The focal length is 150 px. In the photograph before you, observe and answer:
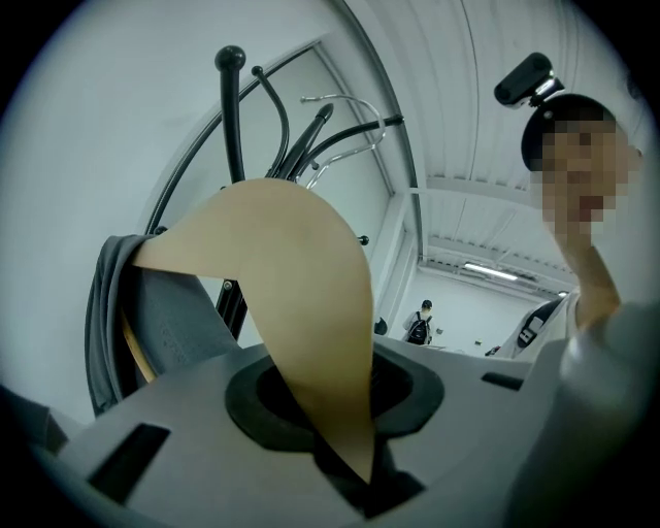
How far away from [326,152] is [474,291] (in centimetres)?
474.3

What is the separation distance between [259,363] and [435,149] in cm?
192.2

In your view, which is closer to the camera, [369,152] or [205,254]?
[205,254]

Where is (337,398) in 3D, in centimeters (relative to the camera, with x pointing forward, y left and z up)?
(6.3, -0.3, -6.8)

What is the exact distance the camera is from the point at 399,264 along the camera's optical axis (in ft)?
7.736

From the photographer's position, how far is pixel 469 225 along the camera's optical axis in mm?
1956

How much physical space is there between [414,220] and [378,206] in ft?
3.425

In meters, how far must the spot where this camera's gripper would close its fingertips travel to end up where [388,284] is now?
2.419

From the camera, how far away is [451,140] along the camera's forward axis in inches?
39.01

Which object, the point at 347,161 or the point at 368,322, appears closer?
the point at 368,322

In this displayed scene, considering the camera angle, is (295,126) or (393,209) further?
(393,209)

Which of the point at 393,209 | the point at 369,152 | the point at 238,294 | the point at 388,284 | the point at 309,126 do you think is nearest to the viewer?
the point at 238,294

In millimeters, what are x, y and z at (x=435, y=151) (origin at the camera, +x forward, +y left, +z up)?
(1181, -1045, 1113)

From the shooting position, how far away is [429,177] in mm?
1517

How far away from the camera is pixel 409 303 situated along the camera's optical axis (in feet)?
12.614

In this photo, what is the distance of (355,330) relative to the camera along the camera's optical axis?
0.059 metres

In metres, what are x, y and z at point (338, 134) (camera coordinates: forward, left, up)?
(0.223, -0.014, 0.220)

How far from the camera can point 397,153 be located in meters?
1.131

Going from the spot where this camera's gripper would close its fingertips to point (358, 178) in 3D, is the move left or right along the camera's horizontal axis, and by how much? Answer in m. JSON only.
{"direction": "right", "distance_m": 0.197}

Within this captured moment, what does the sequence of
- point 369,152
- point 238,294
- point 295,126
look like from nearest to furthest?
point 238,294 < point 295,126 < point 369,152

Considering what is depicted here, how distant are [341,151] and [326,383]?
1.104m

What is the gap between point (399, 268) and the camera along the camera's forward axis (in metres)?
2.342

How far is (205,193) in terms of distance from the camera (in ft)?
1.344

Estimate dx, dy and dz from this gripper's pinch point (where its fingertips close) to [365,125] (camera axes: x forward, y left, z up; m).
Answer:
(0.102, -0.051, 0.288)

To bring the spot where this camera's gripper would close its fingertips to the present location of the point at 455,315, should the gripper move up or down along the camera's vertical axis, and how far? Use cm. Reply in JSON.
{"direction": "down", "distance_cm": 131.6}

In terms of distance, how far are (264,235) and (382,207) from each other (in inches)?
65.59

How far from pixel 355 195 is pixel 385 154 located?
57.3 cm
